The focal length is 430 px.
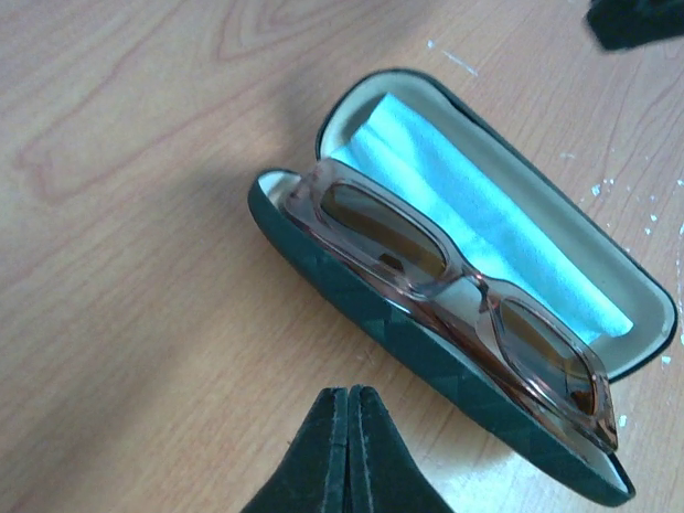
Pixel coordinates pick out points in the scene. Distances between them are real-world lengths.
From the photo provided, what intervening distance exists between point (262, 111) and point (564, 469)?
17.3 cm

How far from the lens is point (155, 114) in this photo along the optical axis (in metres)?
0.169

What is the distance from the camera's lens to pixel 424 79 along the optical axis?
0.494ft

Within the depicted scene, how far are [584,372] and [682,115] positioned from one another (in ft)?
0.827

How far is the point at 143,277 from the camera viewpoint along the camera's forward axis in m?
0.149

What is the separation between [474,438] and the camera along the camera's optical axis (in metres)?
0.172

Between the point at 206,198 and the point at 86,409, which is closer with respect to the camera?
the point at 86,409

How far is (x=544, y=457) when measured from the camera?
0.129m

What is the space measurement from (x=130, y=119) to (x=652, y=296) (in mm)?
215

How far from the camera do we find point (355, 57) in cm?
21.5

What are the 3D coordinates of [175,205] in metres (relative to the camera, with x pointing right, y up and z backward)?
(-0.062, 0.019, -0.161)

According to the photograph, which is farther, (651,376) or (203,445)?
(651,376)

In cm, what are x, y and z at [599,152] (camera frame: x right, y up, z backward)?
(15.5, 6.2, -25.7)

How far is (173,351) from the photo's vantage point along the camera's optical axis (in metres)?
0.145

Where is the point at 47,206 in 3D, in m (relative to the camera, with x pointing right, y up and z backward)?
(-0.100, 0.017, -0.145)

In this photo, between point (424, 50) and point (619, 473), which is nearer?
point (619, 473)

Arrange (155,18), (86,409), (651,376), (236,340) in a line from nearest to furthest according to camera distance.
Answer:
1. (86,409)
2. (236,340)
3. (155,18)
4. (651,376)

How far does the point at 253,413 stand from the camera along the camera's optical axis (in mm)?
147

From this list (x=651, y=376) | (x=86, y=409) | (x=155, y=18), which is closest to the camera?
(x=86, y=409)

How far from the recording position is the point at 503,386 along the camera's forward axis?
0.131 metres

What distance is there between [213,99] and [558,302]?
0.166m

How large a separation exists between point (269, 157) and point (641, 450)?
0.215m

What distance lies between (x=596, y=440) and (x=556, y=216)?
8.0 cm
